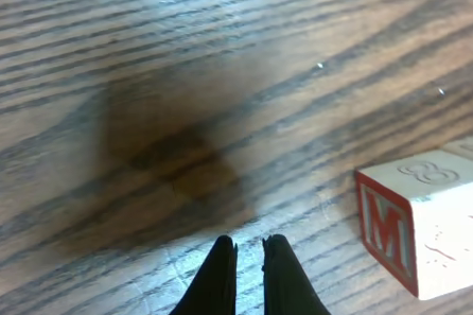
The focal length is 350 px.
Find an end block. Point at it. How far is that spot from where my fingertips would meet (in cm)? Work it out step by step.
Where the fingertips would meet: pixel (241, 254), depth ≈ 9.5 cm
End block: pixel (431, 227), depth ≈ 8.8 cm
Forward = object depth − fingertip depth = 8.8 − 9.5 = -0.7 cm
Right of the fingertips ≈ 4.9 cm
Down from the fingertips ≈ -0.9 cm
Straight-line distance = √(forward² + right² + down²) = √((-0.7)² + 4.9² + (-0.9)²) = 5.0 cm
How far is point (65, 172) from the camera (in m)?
0.096
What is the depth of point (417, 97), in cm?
11.2
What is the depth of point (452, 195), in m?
0.089
